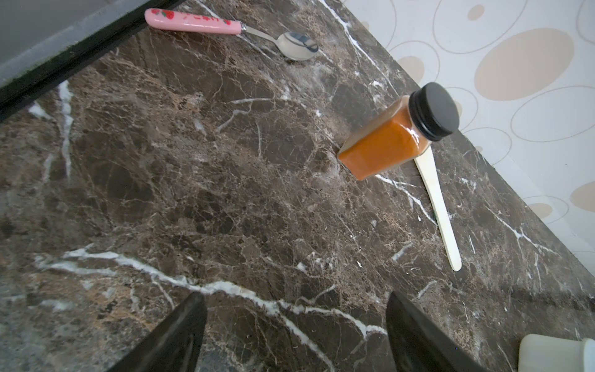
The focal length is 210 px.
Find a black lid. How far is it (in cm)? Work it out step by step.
Position in the image: (432, 107)
Opposite edges: (419, 89), (448, 135)
Apparent size = √((448 − 419)² + (135 − 89)²) = 54 px
Real size ≈ 3.9 cm
Depth = focal length × real size / apparent size = 210 × 3.9 / 54 = 15.2 cm
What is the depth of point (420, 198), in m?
0.294
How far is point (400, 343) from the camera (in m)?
0.084
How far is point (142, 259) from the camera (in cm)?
14.6
